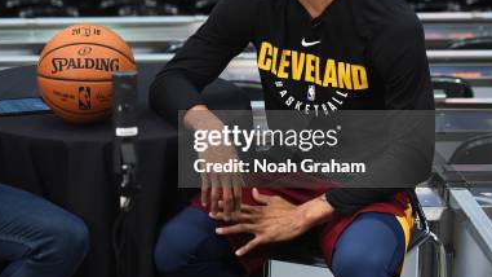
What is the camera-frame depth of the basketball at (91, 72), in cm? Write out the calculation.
Edge pixels: (36, 70), (136, 70)
True size across the line of sight ≈ 26.1 cm
Size in the image = 136 - 36 = 100 px
Focal length ≈ 1330 px
Distance from the camera = focal length * true size / size in the image = 1330 * 26.1 / 100 = 347.1 cm
